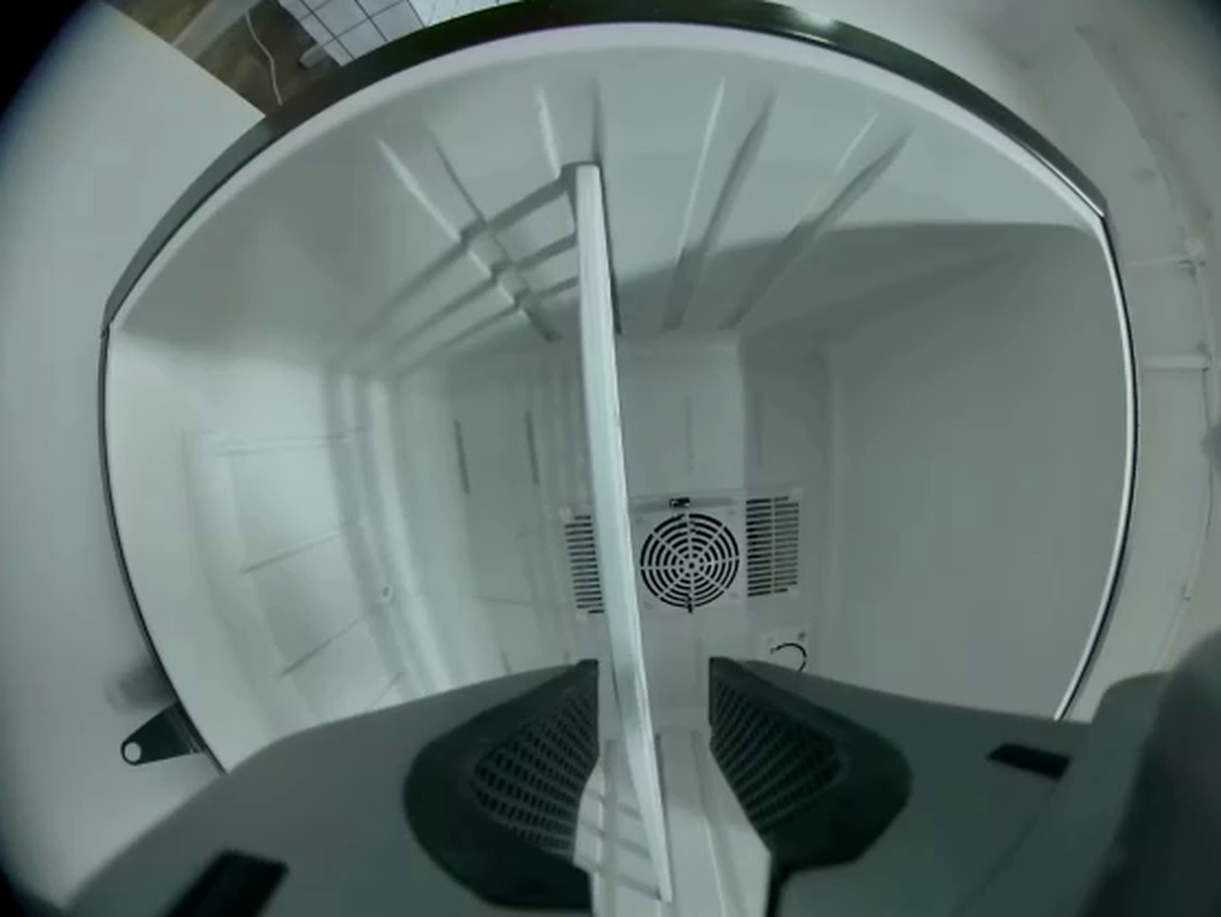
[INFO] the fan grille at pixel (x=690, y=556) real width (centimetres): 8.2
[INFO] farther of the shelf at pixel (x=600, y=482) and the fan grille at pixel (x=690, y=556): fan grille
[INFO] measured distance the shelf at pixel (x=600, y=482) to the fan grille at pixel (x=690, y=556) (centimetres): 19.3
